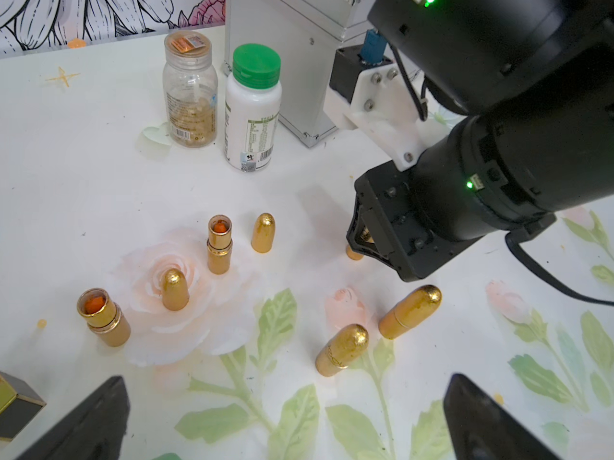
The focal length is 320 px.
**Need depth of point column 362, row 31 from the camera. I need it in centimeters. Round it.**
approx. 29 centimeters

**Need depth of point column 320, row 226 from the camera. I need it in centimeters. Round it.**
approx. 32 centimeters

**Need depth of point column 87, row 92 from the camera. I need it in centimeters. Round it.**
approx. 35 centimeters

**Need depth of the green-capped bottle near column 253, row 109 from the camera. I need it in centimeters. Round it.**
approx. 27 centimeters

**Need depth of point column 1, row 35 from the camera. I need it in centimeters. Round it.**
approx. 36 centimeters

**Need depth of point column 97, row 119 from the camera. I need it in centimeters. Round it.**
approx. 33 centimeters

